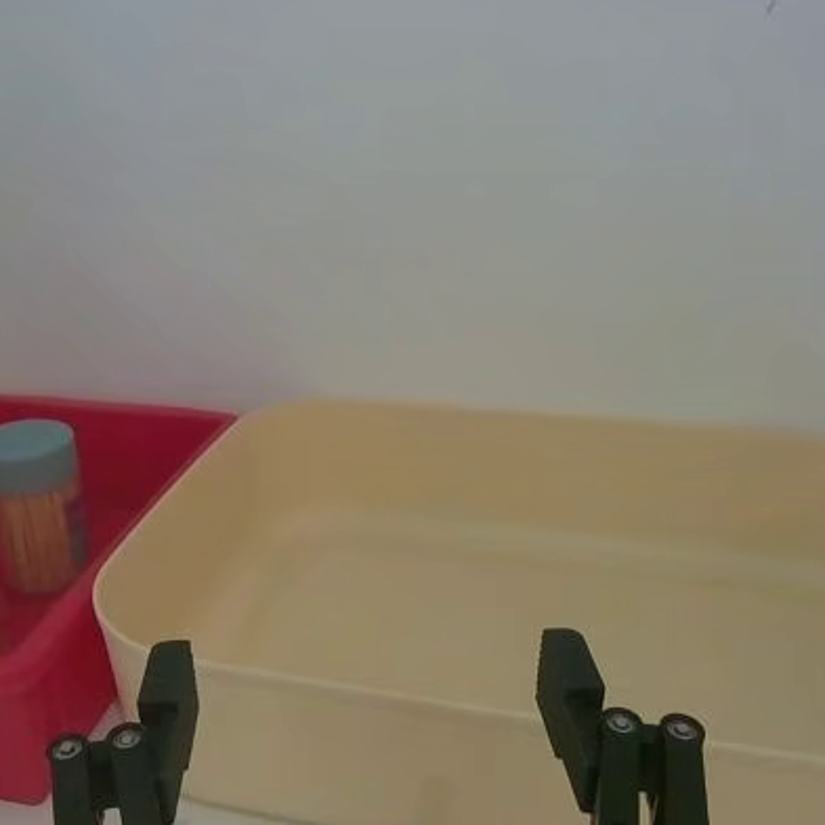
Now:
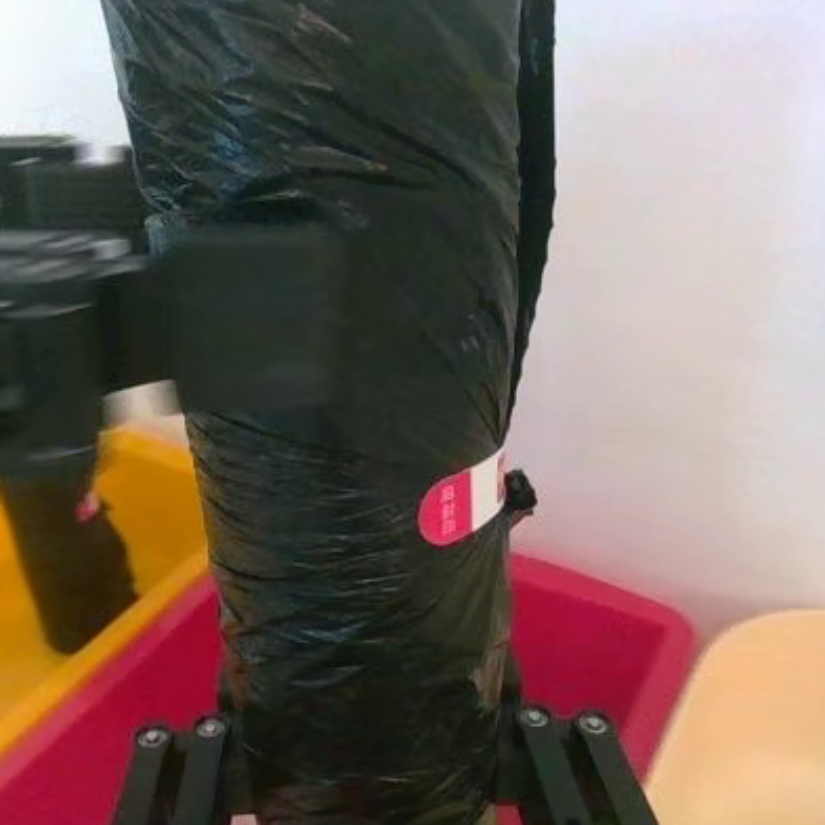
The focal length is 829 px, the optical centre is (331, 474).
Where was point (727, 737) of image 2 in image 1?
[265, 482]
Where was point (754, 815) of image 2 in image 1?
[290, 530]
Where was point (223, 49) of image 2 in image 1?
out of view
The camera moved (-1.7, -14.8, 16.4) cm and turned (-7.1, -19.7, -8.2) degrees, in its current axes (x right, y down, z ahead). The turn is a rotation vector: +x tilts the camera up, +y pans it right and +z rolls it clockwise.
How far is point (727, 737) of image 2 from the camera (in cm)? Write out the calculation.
Same point in image 1: (265, 482)
Lens distortion: small
Corrected for the turn = (265, 482) rotated by (7.1, 19.7, 8.2) degrees = (563, 388)
Shift in y = 388 - 737 = -349 px
Pixels from centre = 388 - 474 = -86 px
Depth = (focal length * move down - pixels from centre * move ahead) / shift = (829 * (-14.8) - (-86) * 16.4) / (-349) = (-12269.2 - (-1410.4)) / (-349) = -10858.8 / (-349) = 31.1 cm
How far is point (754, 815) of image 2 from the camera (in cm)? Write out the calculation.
Same point in image 1: (290, 530)
Lens distortion: small
Corrected for the turn = (290, 530) rotated by (7.1, 19.7, 8.2) degrees = (581, 441)
Shift in y = 441 - 815 = -374 px
Pixels from centre = 441 - 474 = -33 px
Depth = (focal length * move down - pixels from centre * move ahead) / shift = (829 * (-14.8) - (-33) * 16.4) / (-374) = (-12269.2 - (-541.2)) / (-374) = -11728 / (-374) = 31.4 cm
